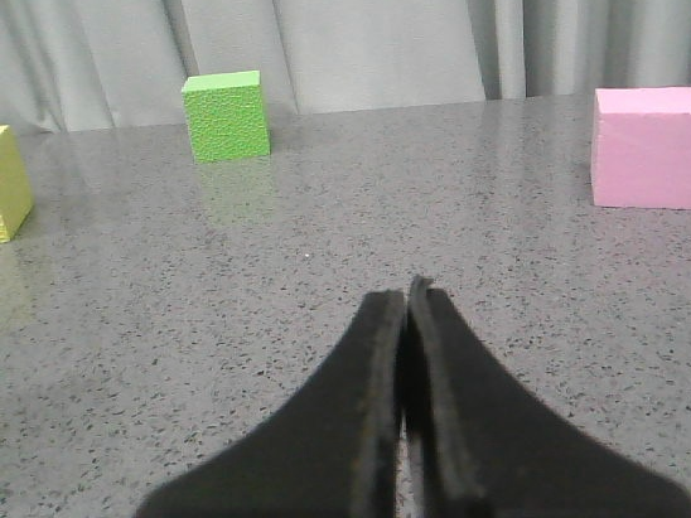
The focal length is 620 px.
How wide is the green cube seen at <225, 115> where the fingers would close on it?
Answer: 5.9 centimetres
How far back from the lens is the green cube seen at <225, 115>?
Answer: 49.7 centimetres
